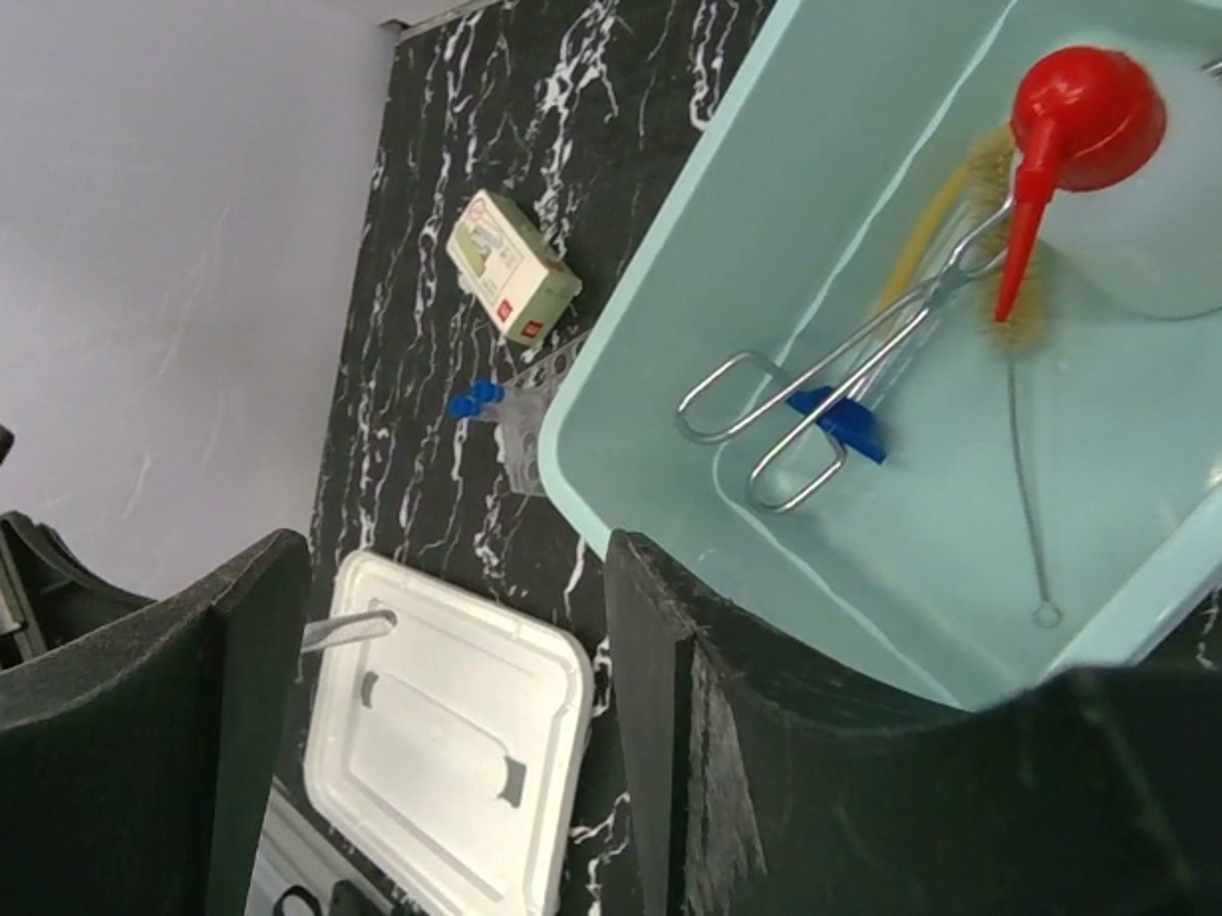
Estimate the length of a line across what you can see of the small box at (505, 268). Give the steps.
True size ~ 6.1 cm
Edges: (475, 295), (543, 237)
Apparent size = sqrt((543 - 475)**2 + (295 - 237)**2) = 89 px
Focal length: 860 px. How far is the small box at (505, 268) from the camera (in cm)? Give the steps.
Depth = focal length * true size / apparent size = 860 * 6.1 / 89 = 58.9 cm
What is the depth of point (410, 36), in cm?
79.1
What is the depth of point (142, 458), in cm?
76.4
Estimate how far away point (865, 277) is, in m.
0.393
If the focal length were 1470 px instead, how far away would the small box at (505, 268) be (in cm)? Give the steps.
Depth = focal length * true size / apparent size = 1470 * 6.1 / 89 = 100.8 cm
